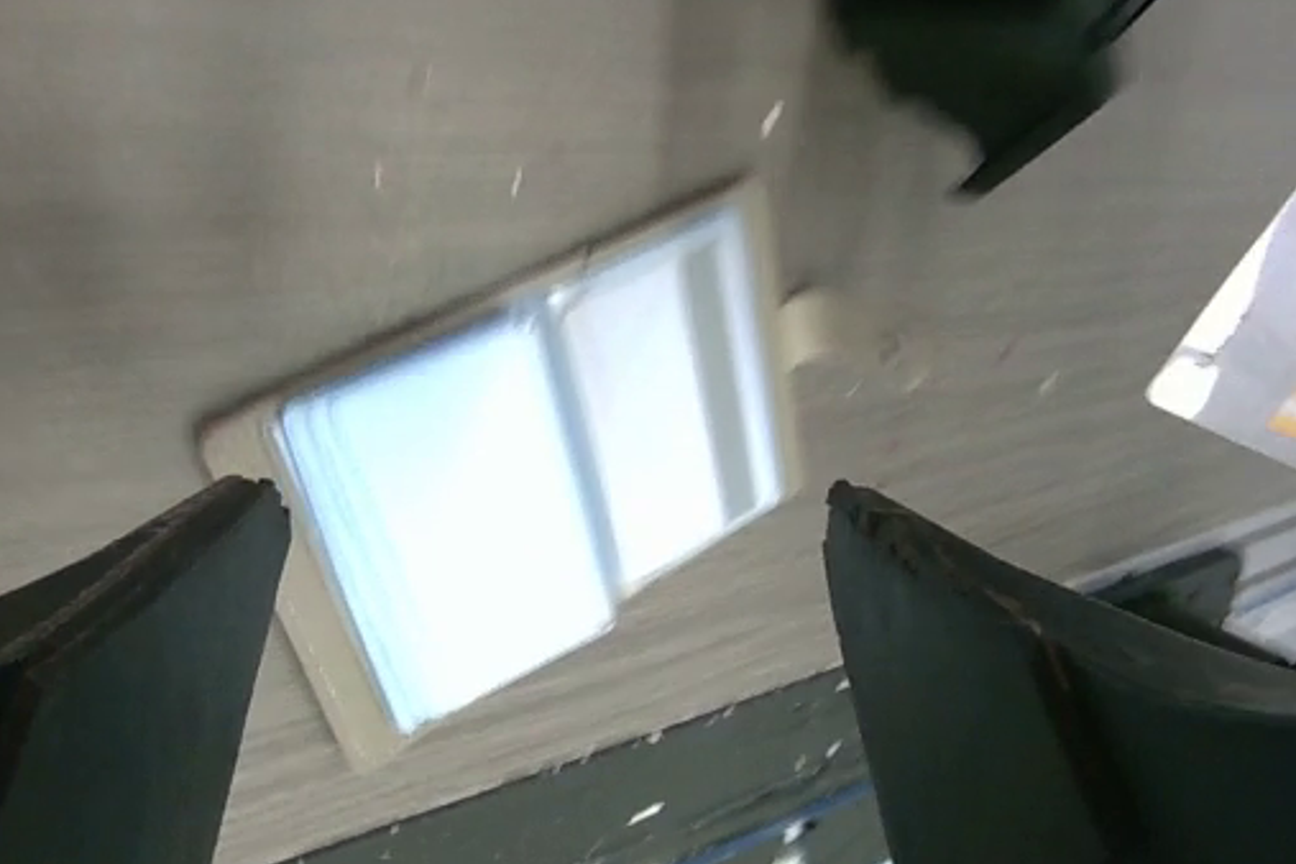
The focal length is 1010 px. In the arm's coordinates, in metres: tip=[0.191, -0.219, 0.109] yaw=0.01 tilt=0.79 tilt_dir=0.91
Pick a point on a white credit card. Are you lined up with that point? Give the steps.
White credit card: at (1276, 369)
Going straight down, the gripper lands at: (334, 366)
Offset right in the image: about 0.141 m
Offset up in the image: about 0.009 m
Image right, in the arm's axes = (cos(yaw), sin(yaw)) = (cos(0.01), sin(0.01)) = (1.000, 0.010)
Image up, in the arm's axes = (-sin(yaw), cos(yaw)) = (-0.010, 1.000)
Move = offset right * image right + offset up * image up = 0.141 * (1.000, 0.010) + 0.009 * (-0.010, 1.000) = (0.141, 0.010) m
Target = tip + move = (0.191, -0.219) + (0.141, 0.010) = (0.332, -0.209) m
Distance to move = sqrt(0.141^2 + 0.010^2) = 0.141 m
Lined up (within 0.02 m)? 0.141 >= 0.02, so no
